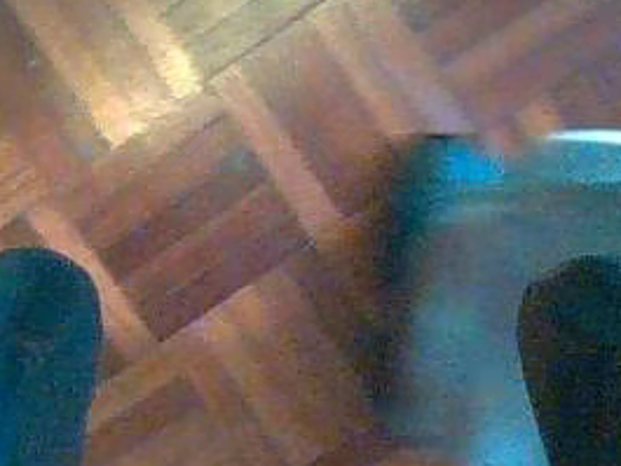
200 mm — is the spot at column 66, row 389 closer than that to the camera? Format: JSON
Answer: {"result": true}
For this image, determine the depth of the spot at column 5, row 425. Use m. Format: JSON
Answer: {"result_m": 0.065}
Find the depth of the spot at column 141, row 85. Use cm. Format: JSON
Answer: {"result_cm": 61.0}
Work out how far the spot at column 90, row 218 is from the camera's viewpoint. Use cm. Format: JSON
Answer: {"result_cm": 62.1}
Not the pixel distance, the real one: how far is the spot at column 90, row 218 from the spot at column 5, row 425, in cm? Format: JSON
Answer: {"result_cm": 57.1}
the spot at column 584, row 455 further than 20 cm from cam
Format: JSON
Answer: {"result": false}
